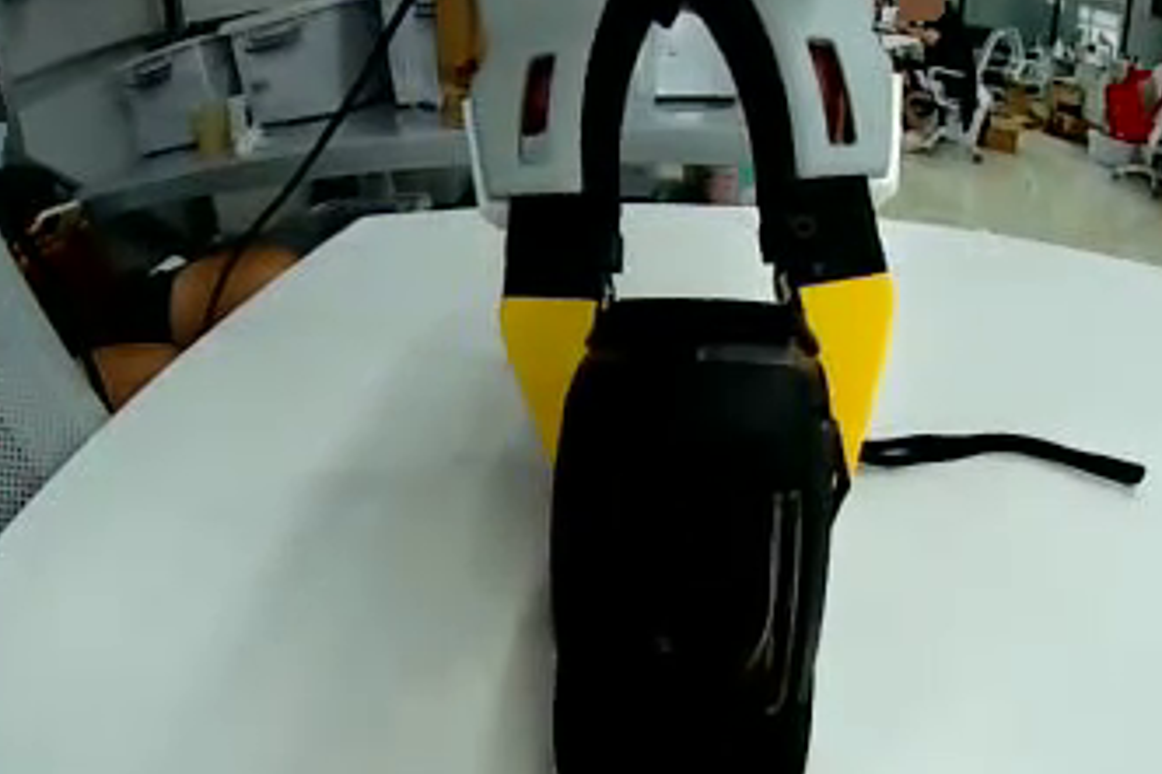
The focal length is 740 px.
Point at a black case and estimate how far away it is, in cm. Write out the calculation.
Pixel: (684, 555)
Edge pixels: (552, 560), (824, 587)
Apparent size = √((824 - 552)² + (587 - 560)²) = 273 px
Physical size ≈ 3.9 cm
Distance from the camera = focal length · physical size / apparent size = 740 · 3.9 / 273 = 10.6 cm
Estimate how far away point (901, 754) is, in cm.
15.1
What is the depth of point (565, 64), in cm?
13.5
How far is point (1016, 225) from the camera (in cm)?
284.5
